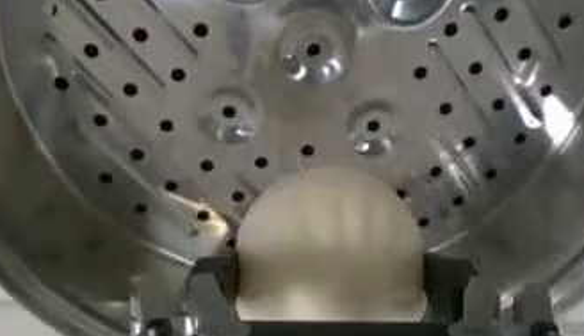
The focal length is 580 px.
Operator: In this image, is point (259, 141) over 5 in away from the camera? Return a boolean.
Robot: true
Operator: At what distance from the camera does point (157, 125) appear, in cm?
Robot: 28.7 cm
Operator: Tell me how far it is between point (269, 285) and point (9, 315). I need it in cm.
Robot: 40.3 cm
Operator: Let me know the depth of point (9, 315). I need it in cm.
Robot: 53.9 cm
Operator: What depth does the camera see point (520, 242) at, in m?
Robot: 0.291 m
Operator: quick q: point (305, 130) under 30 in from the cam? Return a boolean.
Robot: true
